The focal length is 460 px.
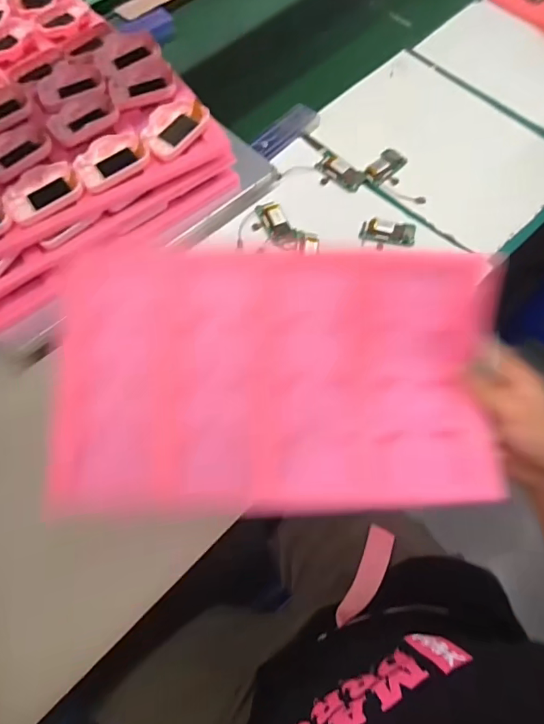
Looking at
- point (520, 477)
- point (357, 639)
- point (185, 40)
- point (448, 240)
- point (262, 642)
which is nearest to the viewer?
point (520, 477)

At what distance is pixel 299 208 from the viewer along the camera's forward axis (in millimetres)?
643

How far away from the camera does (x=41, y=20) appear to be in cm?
69.9

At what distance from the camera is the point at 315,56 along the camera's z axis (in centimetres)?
79.2

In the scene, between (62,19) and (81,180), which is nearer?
(81,180)

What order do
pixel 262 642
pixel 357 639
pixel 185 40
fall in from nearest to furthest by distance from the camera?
pixel 357 639 < pixel 262 642 < pixel 185 40

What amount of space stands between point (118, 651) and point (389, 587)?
1.192ft

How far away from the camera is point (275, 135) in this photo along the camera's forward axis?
0.685 meters

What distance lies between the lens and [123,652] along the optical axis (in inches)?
23.73

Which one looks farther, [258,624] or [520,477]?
[258,624]

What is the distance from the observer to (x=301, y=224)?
0.635 m

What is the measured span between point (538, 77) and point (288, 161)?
18.61 inches

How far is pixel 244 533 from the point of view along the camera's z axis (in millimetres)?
692

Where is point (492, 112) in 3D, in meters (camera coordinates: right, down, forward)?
(0.340, -0.385, 0.701)

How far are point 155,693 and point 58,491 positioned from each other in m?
0.419

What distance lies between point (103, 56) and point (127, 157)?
184 mm

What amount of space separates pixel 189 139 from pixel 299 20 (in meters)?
0.453

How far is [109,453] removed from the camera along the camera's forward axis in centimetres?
39.5

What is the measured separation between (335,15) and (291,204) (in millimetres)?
442

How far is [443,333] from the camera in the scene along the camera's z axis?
394 millimetres

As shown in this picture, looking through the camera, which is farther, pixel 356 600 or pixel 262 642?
pixel 262 642

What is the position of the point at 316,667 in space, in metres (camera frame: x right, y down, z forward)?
(0.049, 0.337, 0.502)

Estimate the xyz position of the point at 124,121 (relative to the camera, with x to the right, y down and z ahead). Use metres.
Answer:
(-0.186, -0.304, 0.575)
